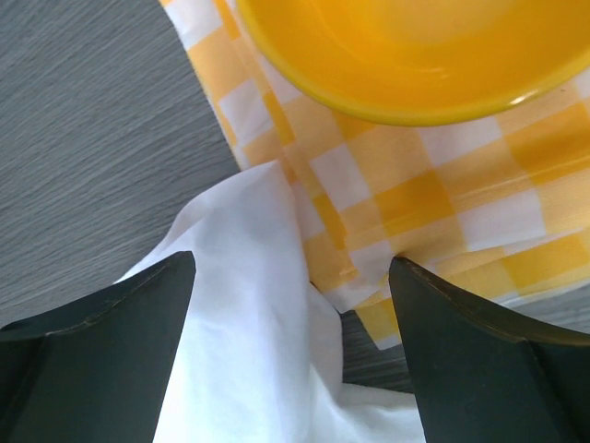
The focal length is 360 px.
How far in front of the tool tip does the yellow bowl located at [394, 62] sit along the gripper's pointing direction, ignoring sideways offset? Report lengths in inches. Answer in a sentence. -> Along the tool axis, the yellow bowl located at [394, 62] sits beyond the tool tip by 1.7 in.
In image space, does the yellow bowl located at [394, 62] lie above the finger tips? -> Yes.
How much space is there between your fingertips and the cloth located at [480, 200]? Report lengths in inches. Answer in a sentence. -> The straight-line distance between the gripper tips and the cloth located at [480, 200] is 3.1 in.
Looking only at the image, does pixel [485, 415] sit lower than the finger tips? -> Yes.
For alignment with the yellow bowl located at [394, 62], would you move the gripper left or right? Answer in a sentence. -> Relative to my fingers, the yellow bowl located at [394, 62] is on my right.
